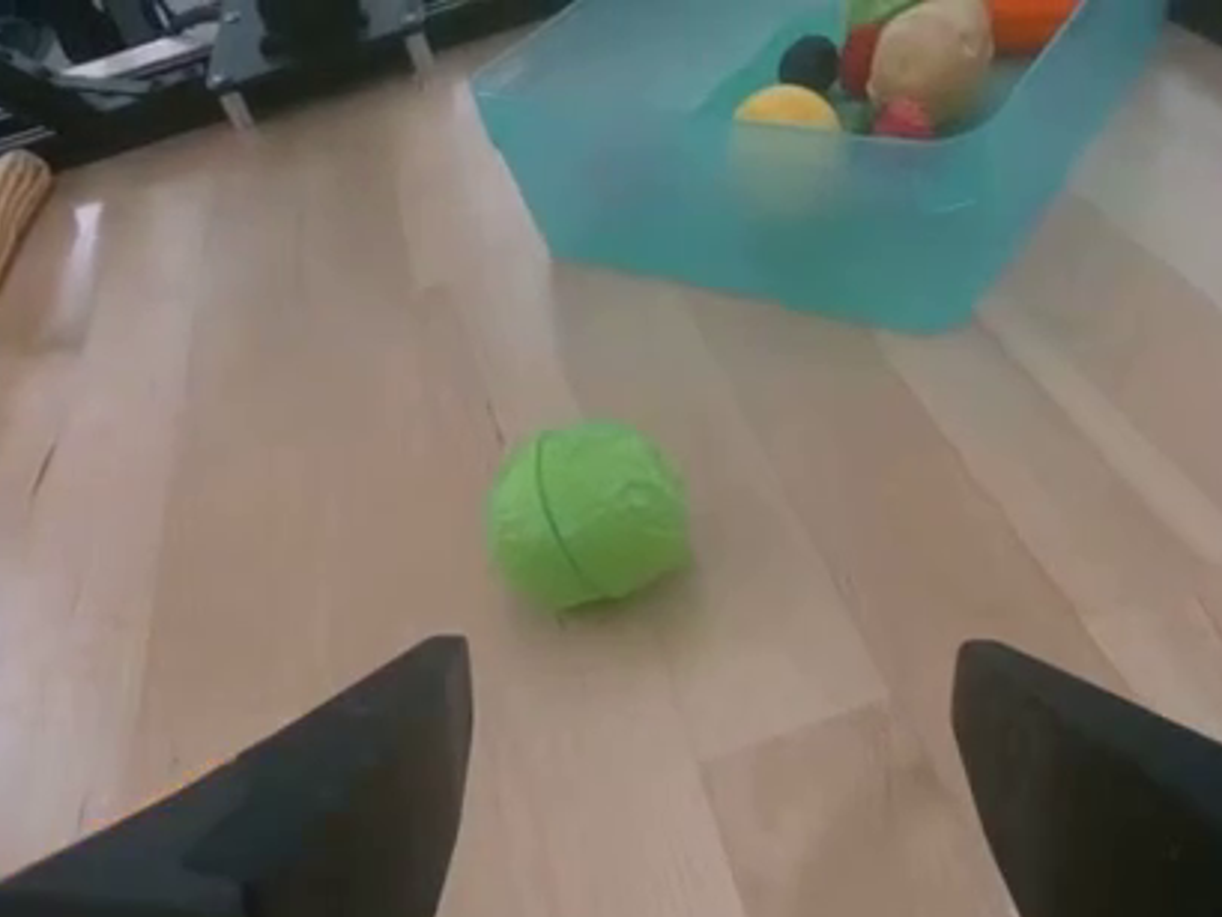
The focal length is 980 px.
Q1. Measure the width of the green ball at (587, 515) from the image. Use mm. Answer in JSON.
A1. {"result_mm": 52}

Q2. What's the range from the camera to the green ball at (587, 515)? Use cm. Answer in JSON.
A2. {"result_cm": 23.7}

